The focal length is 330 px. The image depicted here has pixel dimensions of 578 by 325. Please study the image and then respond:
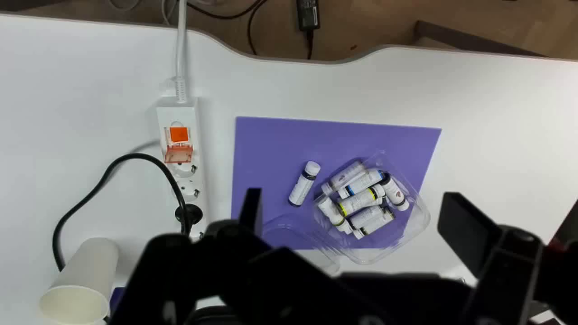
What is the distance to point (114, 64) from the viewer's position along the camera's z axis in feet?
1.331

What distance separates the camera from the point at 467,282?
0.749m

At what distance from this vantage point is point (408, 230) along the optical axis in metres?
0.634

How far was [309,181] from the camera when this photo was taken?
1.675 ft

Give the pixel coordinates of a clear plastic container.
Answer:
(420,221)

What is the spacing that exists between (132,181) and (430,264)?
597 mm

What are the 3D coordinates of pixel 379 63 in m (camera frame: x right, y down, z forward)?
(0.124, -0.140, 0.460)

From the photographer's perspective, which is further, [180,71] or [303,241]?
[303,241]

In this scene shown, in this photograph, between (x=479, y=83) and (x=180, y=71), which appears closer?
(x=180, y=71)

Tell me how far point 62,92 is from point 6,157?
129 mm

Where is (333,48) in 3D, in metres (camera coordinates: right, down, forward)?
(0.168, -0.454, 1.295)

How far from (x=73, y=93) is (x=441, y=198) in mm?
599

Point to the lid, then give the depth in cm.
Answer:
(294, 228), 58.8 cm

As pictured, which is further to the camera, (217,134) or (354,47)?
(354,47)

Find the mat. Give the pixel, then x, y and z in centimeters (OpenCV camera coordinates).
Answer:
(271, 145), at (-2.8, -2.9, 49.7)

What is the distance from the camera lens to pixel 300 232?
595 millimetres

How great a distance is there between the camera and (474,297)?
77 millimetres

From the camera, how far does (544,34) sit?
55.83 inches

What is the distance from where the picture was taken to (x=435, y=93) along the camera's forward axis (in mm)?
496

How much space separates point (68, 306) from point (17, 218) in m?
0.154
